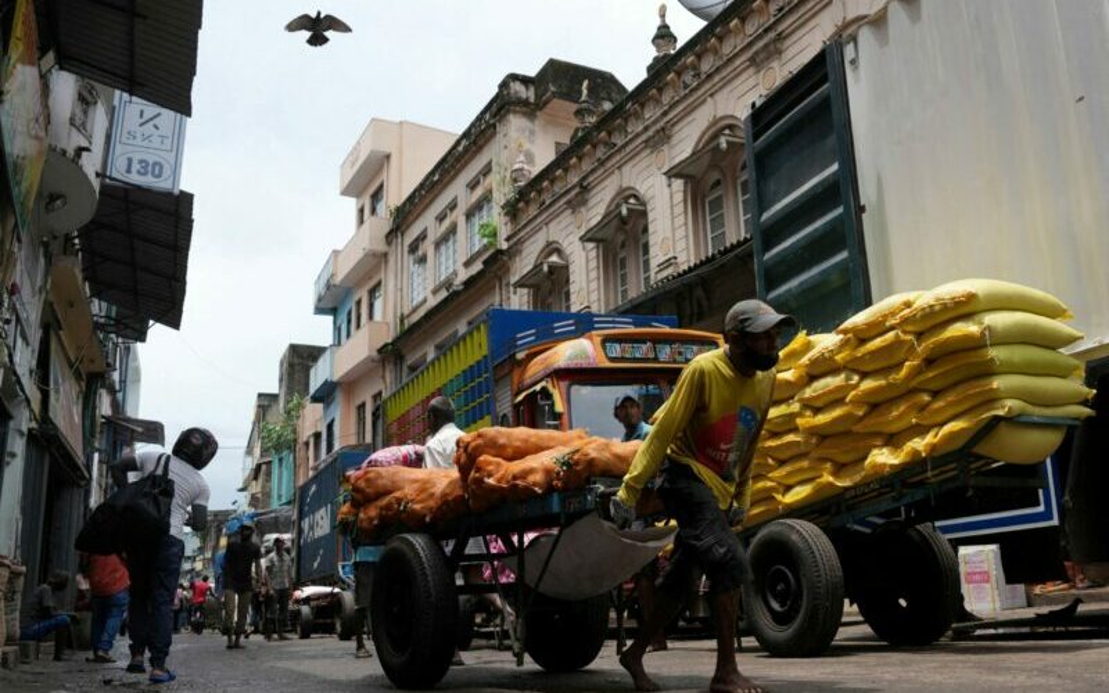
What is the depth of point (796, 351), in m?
7.11
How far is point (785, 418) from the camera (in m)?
6.99
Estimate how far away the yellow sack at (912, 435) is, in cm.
607.4
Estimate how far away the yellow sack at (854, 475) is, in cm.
646.5
